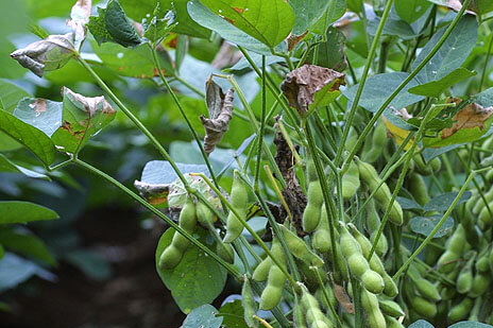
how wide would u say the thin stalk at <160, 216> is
About 0.003 m.
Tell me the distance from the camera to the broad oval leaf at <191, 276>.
It's roughly 0.855 m from the lens.
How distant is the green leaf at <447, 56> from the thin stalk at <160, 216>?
Somewhere around 0.229 m.
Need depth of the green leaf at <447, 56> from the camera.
Estimated at 0.790 m.
